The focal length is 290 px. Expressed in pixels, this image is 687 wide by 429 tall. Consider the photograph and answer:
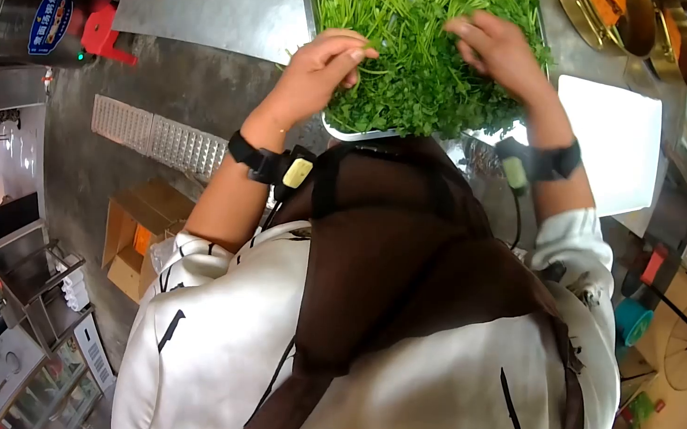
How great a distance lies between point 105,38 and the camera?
2.704 feet

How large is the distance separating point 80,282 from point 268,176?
105.10 inches

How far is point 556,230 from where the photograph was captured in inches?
10.49

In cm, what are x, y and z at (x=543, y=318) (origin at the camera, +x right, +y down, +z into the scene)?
(13.0, 7.2, 14.7)

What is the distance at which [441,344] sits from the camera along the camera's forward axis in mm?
145

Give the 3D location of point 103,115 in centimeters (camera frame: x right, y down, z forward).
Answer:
(-152.1, -57.6, 126.4)

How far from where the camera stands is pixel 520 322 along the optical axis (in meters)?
0.147

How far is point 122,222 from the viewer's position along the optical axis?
110.9cm

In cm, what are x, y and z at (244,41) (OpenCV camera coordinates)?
(-16.8, -28.9, 40.3)

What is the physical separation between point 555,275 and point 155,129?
169.8 cm

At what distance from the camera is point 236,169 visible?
28.9 cm

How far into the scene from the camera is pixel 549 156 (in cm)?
24.6

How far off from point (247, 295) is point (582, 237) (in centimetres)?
33.3

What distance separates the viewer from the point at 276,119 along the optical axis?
0.897 feet

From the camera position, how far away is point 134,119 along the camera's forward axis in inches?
48.98
